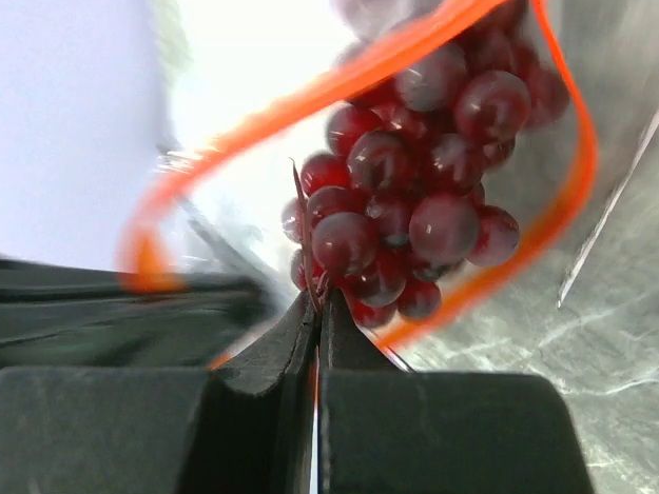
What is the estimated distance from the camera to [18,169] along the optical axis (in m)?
0.497

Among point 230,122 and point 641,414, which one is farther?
point 230,122

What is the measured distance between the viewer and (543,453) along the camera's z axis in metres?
0.029

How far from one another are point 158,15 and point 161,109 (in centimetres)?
12.6

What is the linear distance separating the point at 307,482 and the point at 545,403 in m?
0.064

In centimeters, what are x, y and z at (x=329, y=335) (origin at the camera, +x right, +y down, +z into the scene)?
(0.0, 2.1, 9.8)

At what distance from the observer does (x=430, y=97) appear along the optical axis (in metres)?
0.128

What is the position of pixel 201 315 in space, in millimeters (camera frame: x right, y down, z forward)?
(-41, 22, 134)

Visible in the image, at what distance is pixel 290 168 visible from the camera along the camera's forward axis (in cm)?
31.4

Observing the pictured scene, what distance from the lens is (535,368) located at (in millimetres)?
191

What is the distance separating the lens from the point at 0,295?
0.117 metres

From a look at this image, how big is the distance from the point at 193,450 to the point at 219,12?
37.4 cm

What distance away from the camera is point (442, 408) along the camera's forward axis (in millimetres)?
32

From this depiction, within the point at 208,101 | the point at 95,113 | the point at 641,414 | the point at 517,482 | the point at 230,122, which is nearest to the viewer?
the point at 517,482

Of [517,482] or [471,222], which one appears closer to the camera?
[517,482]

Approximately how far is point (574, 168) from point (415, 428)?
0.494 feet

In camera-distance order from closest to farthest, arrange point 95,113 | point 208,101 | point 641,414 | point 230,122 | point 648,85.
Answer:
point 648,85 → point 641,414 → point 230,122 → point 208,101 → point 95,113

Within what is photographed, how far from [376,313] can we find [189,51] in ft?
1.240

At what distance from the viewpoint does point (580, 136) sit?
0.144m

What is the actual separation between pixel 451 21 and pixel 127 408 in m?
0.135

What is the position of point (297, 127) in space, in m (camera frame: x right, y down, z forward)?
(-0.022, -0.083, 0.289)

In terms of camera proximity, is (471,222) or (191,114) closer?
(471,222)

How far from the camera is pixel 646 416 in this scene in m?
0.155
